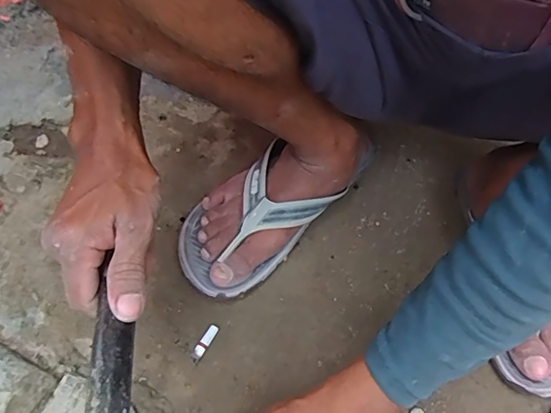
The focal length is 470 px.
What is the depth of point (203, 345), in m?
0.453
